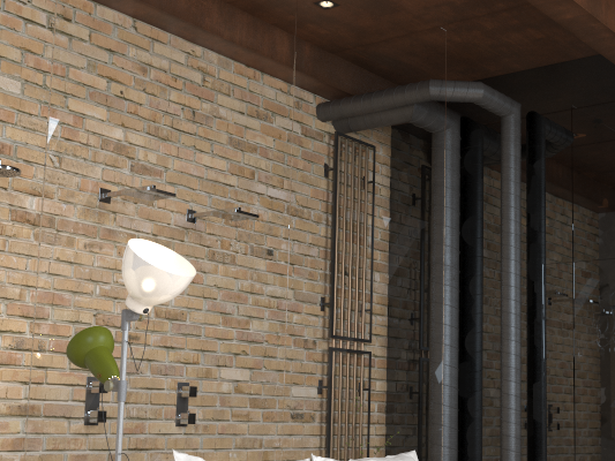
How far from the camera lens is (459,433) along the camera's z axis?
6841 millimetres

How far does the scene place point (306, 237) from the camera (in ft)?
16.8

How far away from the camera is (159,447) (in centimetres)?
425

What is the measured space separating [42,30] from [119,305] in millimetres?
1844

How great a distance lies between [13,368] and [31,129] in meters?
1.19

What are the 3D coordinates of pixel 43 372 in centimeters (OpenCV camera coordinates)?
(-98, 53, 386)

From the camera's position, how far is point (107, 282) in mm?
4138

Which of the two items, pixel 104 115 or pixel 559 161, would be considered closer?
pixel 104 115

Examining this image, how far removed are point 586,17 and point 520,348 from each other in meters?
2.15

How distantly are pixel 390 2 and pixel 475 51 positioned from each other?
39.6 inches

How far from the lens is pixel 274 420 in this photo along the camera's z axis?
15.8 feet

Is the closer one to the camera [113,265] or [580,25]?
[113,265]

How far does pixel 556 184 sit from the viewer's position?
668cm

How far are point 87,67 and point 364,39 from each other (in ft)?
6.40

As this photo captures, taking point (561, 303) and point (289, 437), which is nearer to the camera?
point (289, 437)

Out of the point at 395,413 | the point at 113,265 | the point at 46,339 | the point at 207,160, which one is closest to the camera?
the point at 46,339

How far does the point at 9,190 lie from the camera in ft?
16.7

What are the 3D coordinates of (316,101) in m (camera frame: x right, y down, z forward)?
(0.05, -0.66, 5.29)

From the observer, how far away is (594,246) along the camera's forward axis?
6431mm

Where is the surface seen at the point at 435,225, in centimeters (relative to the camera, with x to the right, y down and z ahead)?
(76, -3, 605)

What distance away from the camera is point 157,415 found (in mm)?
4262

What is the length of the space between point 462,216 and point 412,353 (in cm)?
166

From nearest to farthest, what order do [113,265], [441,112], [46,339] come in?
[46,339]
[113,265]
[441,112]
